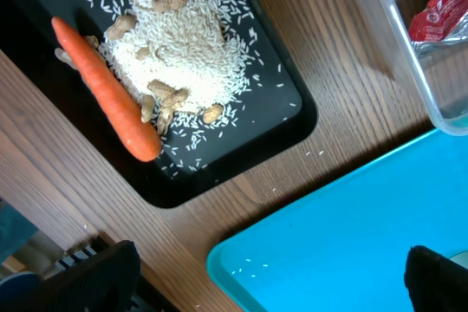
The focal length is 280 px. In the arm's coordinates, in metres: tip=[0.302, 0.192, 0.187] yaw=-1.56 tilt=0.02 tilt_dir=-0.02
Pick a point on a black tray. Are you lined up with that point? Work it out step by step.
Black tray: at (275, 124)
Spot straight below the gripper: (272, 105)
Error right in the image ≈ 0.003 m
Error up in the image ≈ -0.019 m
Image right, in the arm's axes = (cos(yaw), sin(yaw)) = (cos(-1.56), sin(-1.56)) = (0.011, -1.000)
Image up, in the arm's axes = (-sin(yaw), cos(yaw)) = (1.000, 0.011)
Move = error right × image right + error up × image up = 0.003 × (0.011, -1.000) + (-0.019) × (1.000, 0.011) = (-0.019, -0.003) m
New position = tip + move = (0.302, 0.192) + (-0.019, -0.003) = (0.283, 0.189) m
Length of the move = √((-0.019)² + (-0.003)²) = 0.019 m
Lined up (within 0.02 m)? 0.019 < 0.02, so yes
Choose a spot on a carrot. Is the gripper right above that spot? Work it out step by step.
Carrot: at (138, 135)
Spot straight below the gripper: (272, 105)
Error right in the image ≈ -0.122 m
Error up in the image ≈ -0.022 m
Image right, in the arm's axes = (cos(yaw), sin(yaw)) = (cos(-1.56), sin(-1.56)) = (0.011, -1.000)
Image up, in the arm's axes = (-sin(yaw), cos(yaw)) = (1.000, 0.011)
Move = error right × image right + error up × image up = -0.122 × (0.011, -1.000) + (-0.022) × (1.000, 0.011) = (-0.023, 0.122) m
New position = tip + move = (0.302, 0.192) + (-0.023, 0.122) = (0.279, 0.314) m
Length of the move = √((-0.023)² + 0.122²) = 0.124 m
Lined up (within 0.02 m)? 0.124 ≥ 0.02, so no
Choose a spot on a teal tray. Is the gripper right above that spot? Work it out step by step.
Teal tray: at (450, 195)
Spot straight below the gripper: (272, 105)
Error right in the image ≈ 0.199 m
Error up in the image ≈ -0.100 m
Image right, in the arm's axes = (cos(yaw), sin(yaw)) = (cos(-1.56), sin(-1.56)) = (0.011, -1.000)
Image up, in the arm's axes = (-sin(yaw), cos(yaw)) = (1.000, 0.011)
Move = error right × image right + error up × image up = 0.199 × (0.011, -1.000) + (-0.100) × (1.000, 0.011) = (-0.098, -0.200) m
New position = tip + move = (0.302, 0.192) + (-0.098, -0.200) = (0.204, -0.008) m
Length of the move = √((-0.098)² + (-0.200)²) = 0.223 m
Lined up (within 0.02 m)? 0.223 ≥ 0.02, so no
